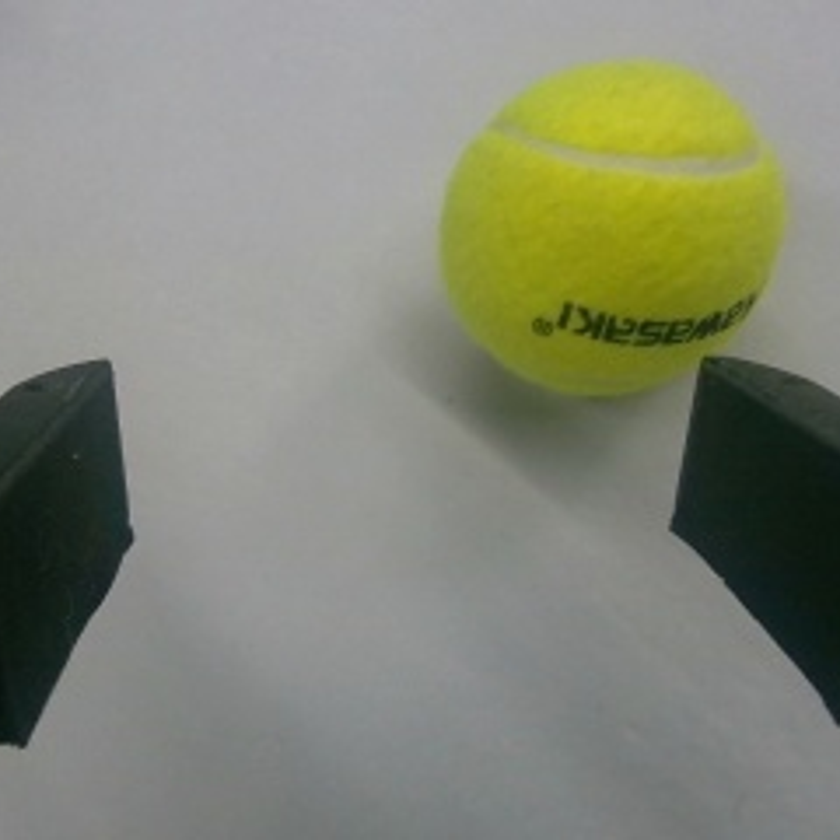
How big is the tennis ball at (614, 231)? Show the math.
True size ≈ 6.1 cm
Opposite edges: (497, 114), (725, 342)
Apparent size = √((725 - 497)² + (342 - 114)²) = 322 px
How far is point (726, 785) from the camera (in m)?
0.144
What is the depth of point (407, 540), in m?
0.177
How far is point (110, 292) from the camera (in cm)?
22.5
